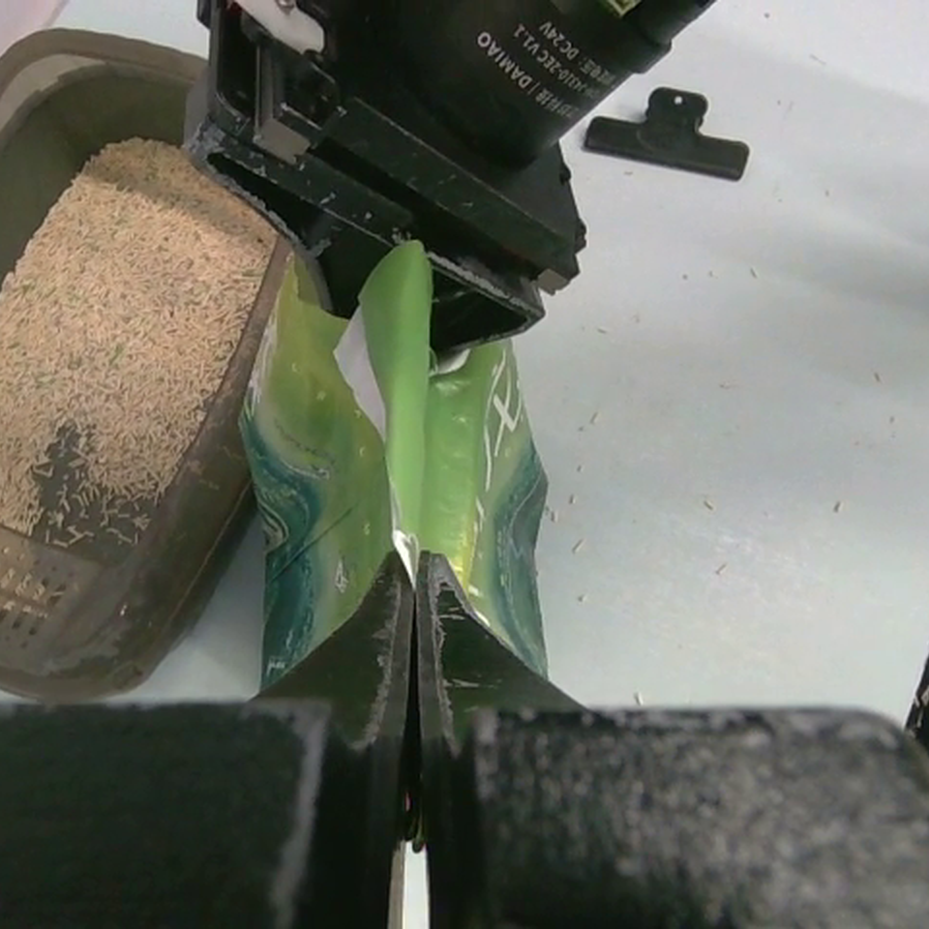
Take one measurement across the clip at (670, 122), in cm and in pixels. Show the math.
Physical span ≈ 4.8 cm
Edges: (662, 165), (678, 89)
Span in pixels = √((678 - 662)² + (165 - 89)²) = 78 px
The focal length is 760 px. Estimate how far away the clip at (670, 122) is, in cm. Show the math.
Depth = focal length × physical span / span in pixels = 760 × 4.8 / 78 = 46.8 cm
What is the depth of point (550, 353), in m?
0.456
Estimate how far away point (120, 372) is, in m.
0.477
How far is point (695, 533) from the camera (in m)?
0.419
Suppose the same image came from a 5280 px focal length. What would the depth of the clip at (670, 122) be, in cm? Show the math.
Depth = focal length × physical span / span in pixels = 5280 × 4.8 / 78 = 324.9 cm
